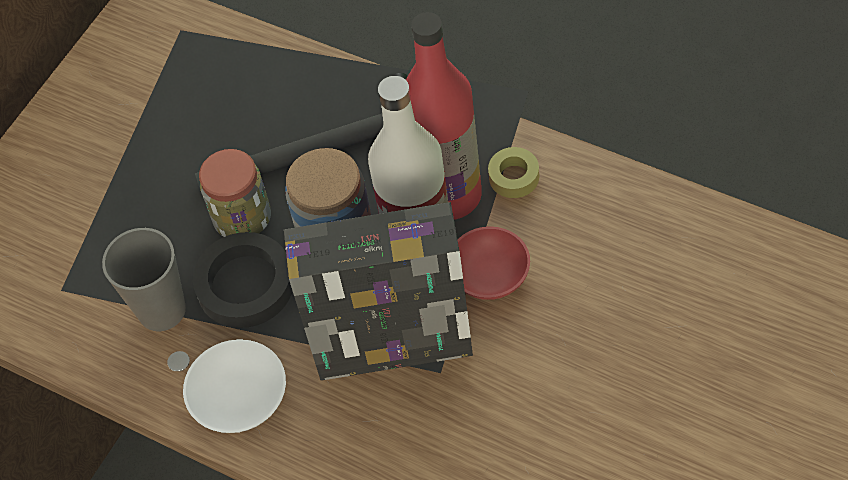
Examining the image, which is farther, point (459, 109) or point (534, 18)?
point (534, 18)

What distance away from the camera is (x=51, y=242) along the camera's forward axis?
1843 millimetres

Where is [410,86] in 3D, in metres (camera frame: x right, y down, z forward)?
(-0.014, -0.159, 1.648)

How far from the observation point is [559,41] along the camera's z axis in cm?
301.6

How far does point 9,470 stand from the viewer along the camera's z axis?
7.769ft

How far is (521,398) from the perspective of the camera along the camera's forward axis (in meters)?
1.685

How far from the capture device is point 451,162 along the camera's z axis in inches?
67.60

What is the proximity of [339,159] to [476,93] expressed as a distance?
266 mm

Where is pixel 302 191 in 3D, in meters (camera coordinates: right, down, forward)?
(-0.129, -0.051, 1.687)

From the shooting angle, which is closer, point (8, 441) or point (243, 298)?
point (243, 298)

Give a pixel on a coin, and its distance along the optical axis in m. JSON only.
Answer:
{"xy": [178, 361], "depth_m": 1.743}

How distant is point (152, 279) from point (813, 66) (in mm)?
1586

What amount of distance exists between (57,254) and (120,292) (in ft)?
0.595

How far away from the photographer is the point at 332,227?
1561 mm

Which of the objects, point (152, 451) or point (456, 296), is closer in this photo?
point (456, 296)

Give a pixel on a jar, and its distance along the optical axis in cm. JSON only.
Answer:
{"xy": [234, 193], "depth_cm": 174.3}

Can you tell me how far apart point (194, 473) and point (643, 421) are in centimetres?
114.0

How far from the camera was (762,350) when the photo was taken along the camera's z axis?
1.691m

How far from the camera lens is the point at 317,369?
1694mm
